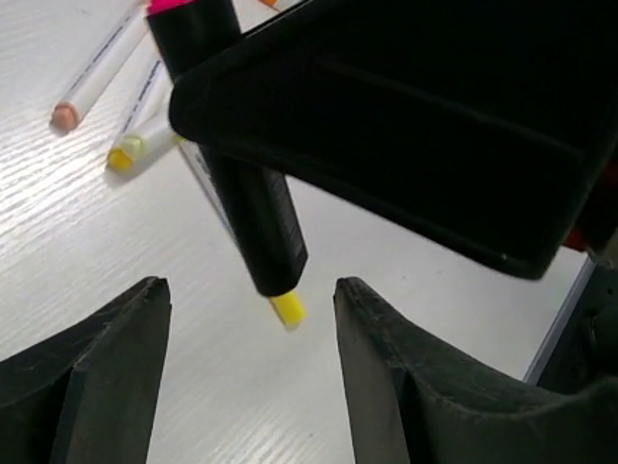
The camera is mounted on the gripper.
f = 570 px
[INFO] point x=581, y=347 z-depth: 17.3 in
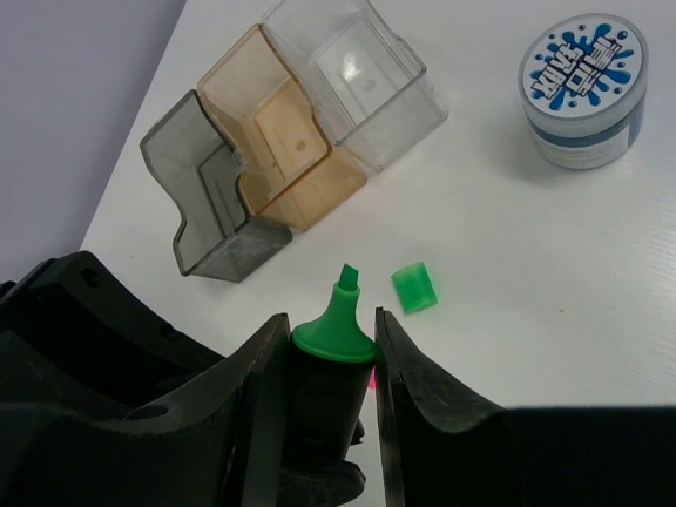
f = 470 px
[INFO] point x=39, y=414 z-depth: 1.4 in
